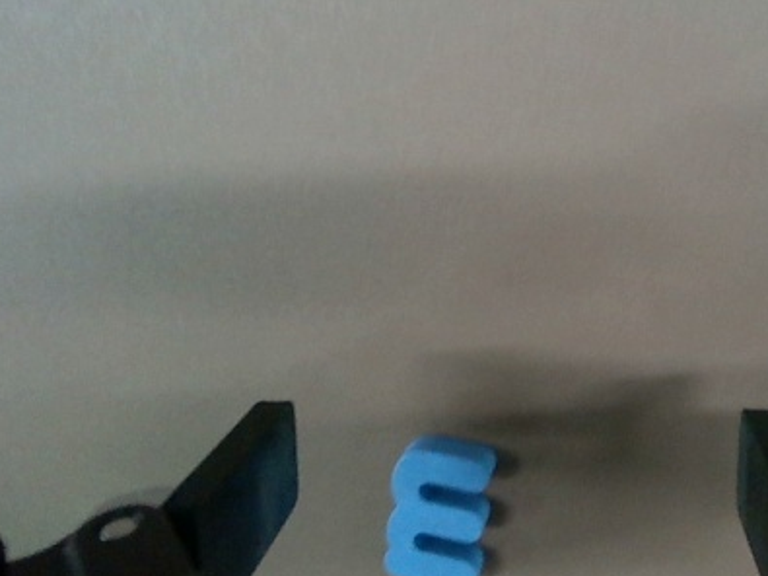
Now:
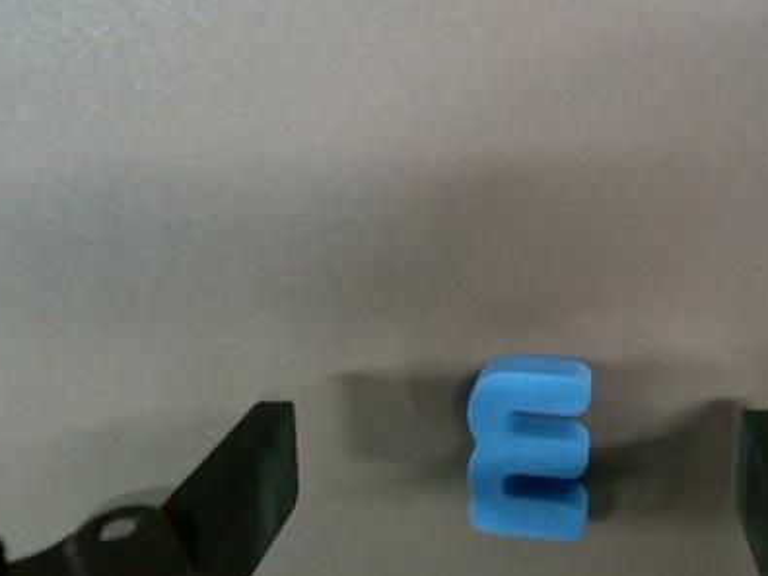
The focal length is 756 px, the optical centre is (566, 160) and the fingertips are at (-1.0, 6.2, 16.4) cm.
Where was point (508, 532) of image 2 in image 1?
out of view
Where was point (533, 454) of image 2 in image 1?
[440, 519]
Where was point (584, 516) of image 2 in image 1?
[477, 574]
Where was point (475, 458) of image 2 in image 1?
[394, 516]
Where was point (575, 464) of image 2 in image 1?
[473, 531]
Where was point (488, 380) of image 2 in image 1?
[412, 454]
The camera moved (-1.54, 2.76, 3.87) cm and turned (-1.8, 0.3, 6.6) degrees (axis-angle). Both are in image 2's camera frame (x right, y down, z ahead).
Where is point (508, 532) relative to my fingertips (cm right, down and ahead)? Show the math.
Same point in image 1: out of view, so can't triangulate
Depth ≈ 15.1 cm
Right of the camera = (x - centre x) * depth / focal length = (508 - 566) * 15.1 / 756 = -1.2 cm
Down from the camera = (y - centre y) * depth / focal length = (532 - 160) * 15.1 / 756 = 7.4 cm
From the fingertips = (right, down, depth) - fingertips = (-1.2, 7.4, 15.1) - (-1.0, 6.2, 16.4) = (-0.2, 1.2, -1.3) cm
Between the fingers? maybe
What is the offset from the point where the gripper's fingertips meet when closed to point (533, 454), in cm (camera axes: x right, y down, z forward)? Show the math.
Same point in image 1: (440, 519)
Lens distortion: small
Without the rotation = (440, 519) rotated by (1.8, -0.3, -6.6) degrees = (478, 503)
Shift in x = 478 - 533 = -55 px
Pixels from centre = 478 - 566 = -88 px
Depth = (focal length * move right - pixels from centre * move ahead) / shift = (756 * (-1.54) - (-88) * 3.87) / (-55) = (-1164.24 - (-340.56)) / (-55) = -823.68 / (-55) = 15.0 cm
Right of the camera = (x - centre x) * depth / focal length = (533 - 566) * 15.0 / 756 = -0.7 cm
Down from the camera = (y - centre y) * depth / focal length = (454 - 160) * 15.0 / 756 = 5.8 cm
From the fingertips = (right, down, depth) - fingertips = (-0.7, 5.8, 15.0) - (-1.0, 6.2, 16.4) = (0.3, -0.4, -1.4) cm
Between the fingers? yes
